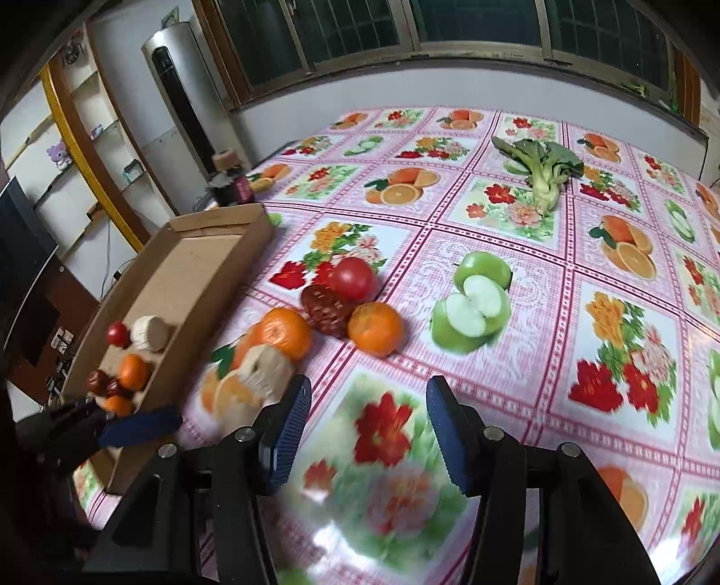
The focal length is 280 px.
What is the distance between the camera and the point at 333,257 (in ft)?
0.78

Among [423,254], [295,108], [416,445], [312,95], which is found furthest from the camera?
[295,108]

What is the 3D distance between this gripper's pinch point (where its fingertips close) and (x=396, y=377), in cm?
3.3

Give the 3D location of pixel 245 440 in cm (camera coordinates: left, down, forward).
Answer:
(3.7, 4.0, 7.3)

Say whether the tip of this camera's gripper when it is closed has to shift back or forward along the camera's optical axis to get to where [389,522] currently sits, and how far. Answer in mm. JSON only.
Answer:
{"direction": "back", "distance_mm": 20}

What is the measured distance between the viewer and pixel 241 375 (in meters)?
0.15

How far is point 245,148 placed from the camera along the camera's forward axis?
5.858ft

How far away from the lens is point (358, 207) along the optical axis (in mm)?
276

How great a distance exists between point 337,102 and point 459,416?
160.4 centimetres

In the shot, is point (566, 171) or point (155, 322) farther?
point (566, 171)

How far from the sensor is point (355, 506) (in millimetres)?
118

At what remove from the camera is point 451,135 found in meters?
0.35

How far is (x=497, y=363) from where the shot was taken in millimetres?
147

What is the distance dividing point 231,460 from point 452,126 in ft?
1.63

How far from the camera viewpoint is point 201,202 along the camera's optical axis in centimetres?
181.9

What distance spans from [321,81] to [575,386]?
1.64 meters

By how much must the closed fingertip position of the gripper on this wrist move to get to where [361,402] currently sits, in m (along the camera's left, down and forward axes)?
(0.004, 0.017, 0.025)

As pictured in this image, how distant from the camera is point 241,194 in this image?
0.33 meters

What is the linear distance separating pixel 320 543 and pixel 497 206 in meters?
0.29

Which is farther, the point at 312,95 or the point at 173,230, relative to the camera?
the point at 312,95

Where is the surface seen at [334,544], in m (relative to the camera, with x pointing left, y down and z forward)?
(0.017, 0.122, 0.106)

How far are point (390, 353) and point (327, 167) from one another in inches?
12.53

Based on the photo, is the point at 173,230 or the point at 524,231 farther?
the point at 173,230

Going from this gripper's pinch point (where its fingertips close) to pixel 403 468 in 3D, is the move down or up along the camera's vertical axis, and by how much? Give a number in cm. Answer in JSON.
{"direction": "down", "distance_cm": 4.5}

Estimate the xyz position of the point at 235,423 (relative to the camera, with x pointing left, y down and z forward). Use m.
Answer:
(0.074, 0.064, 0.134)

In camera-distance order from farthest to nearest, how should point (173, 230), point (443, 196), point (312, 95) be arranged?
point (312, 95)
point (173, 230)
point (443, 196)

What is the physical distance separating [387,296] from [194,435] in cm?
17.7
